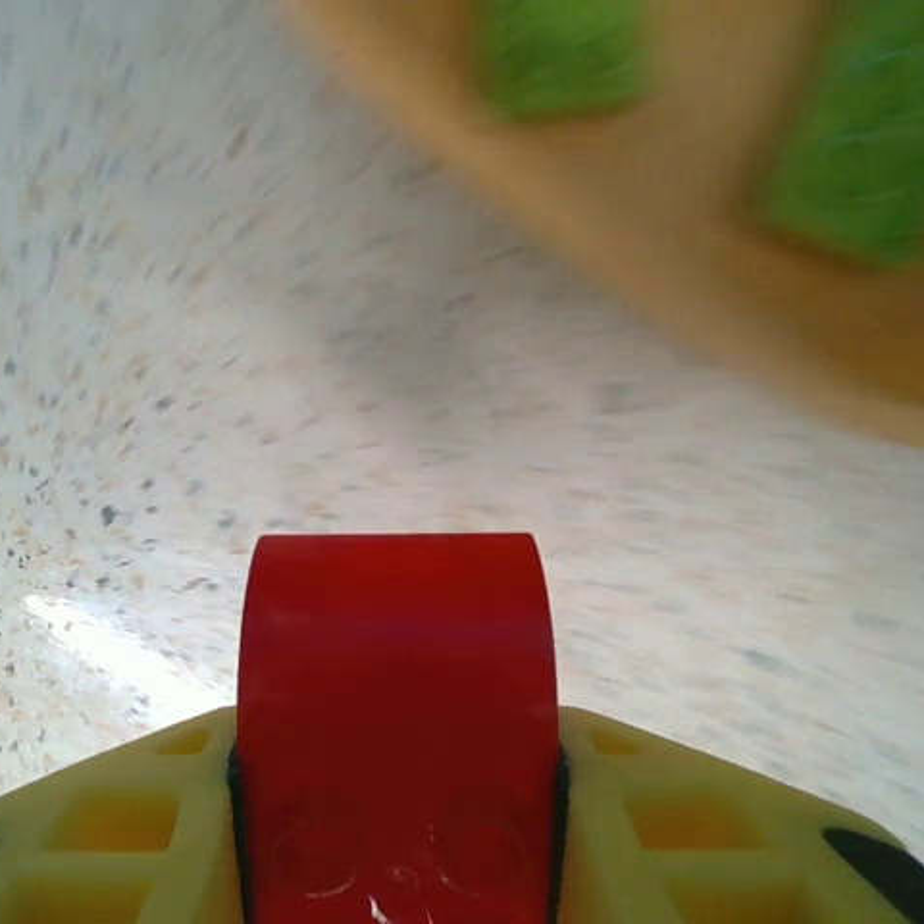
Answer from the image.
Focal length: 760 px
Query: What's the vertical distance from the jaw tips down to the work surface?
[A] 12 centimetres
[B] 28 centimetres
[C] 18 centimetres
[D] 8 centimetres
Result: D
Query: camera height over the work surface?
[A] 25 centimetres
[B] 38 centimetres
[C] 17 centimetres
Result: C
